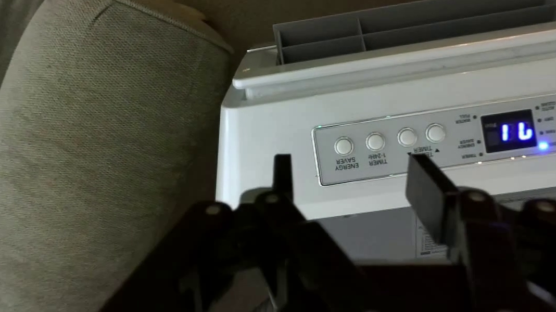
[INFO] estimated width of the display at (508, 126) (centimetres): 3.8
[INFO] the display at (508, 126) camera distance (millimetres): 301
